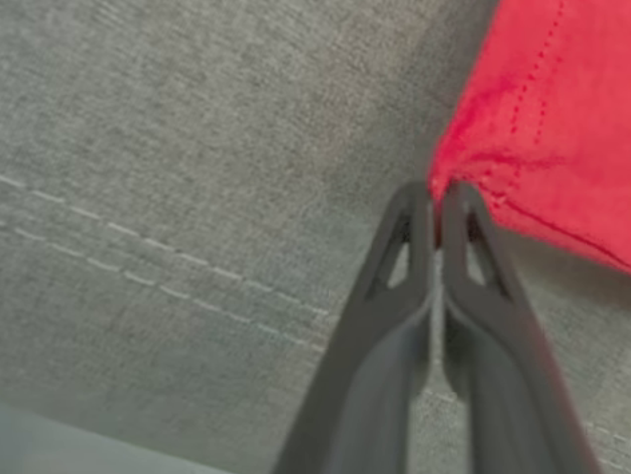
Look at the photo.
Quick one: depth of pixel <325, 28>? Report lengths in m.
0.119 m.
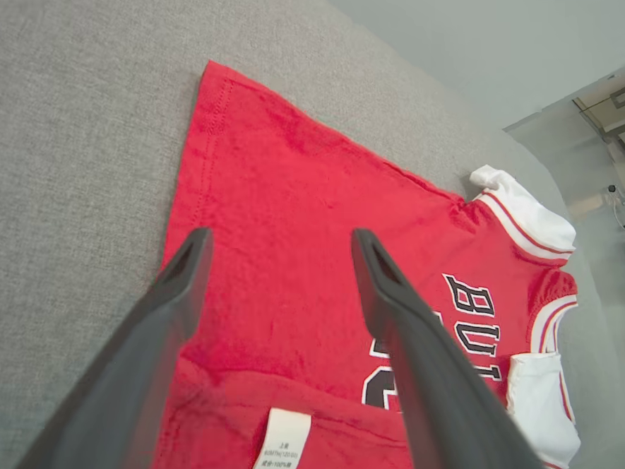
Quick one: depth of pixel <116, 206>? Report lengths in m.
0.151 m.
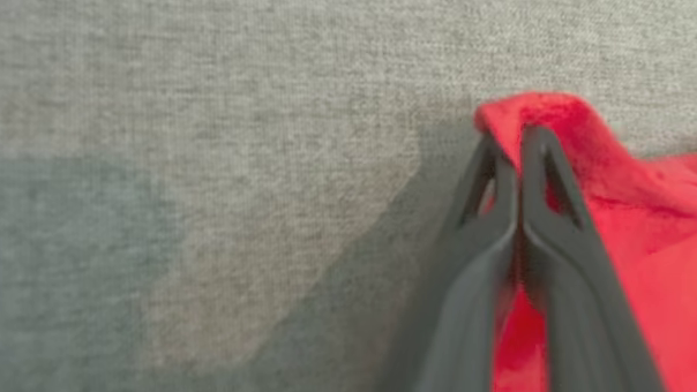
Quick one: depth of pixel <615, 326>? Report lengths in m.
0.061 m.
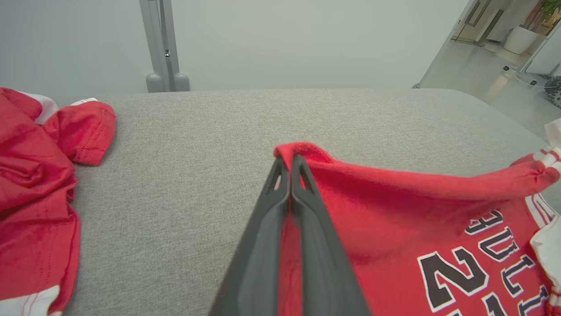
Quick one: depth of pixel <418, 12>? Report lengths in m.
0.657 m.
